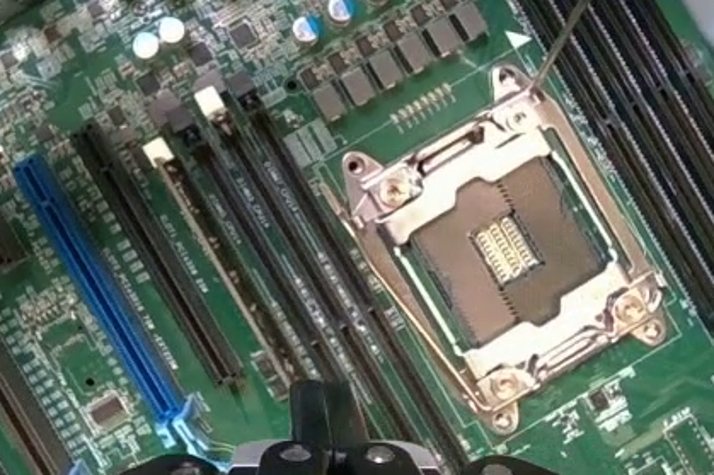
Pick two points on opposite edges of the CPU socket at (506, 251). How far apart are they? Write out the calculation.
Actual size ≈ 8.4 cm
Edges: (438, 138), (574, 364)
Apparent size = √((574 - 438)² + (364 - 138)²) = 264 px
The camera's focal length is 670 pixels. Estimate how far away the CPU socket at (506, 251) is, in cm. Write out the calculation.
Distance = focal length × actual size / apparent size = 670 × 8.4 / 264 = 21.3 cm
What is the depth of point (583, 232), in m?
0.214
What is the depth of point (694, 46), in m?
0.217
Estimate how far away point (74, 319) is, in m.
0.213
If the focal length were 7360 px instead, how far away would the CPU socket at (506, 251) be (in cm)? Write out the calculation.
Distance = focal length × actual size / apparent size = 7360 × 8.4 / 264 = 234.2 cm
